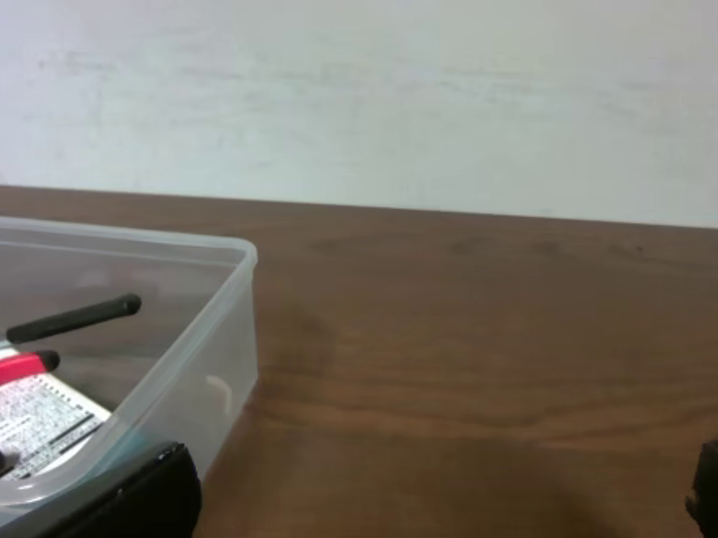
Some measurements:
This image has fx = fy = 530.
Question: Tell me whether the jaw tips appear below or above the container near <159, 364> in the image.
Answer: below

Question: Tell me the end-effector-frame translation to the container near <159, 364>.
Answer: left 11.9 centimetres / down 5.1 centimetres / forward 11.9 centimetres

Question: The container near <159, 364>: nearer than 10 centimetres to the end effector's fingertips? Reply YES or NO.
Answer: NO

